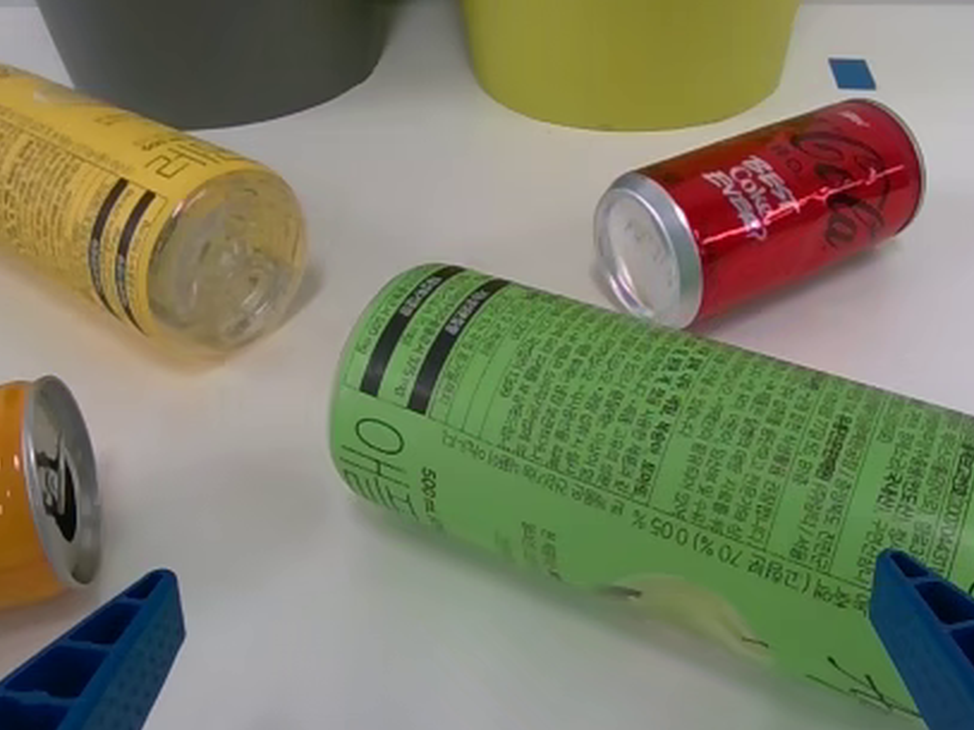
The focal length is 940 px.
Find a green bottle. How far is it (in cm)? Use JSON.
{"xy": [759, 508], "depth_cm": 17.7}
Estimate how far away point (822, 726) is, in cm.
20.0
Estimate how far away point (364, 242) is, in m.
0.356
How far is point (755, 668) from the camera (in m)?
0.211
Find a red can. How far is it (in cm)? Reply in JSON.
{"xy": [699, 235], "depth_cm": 27.7}
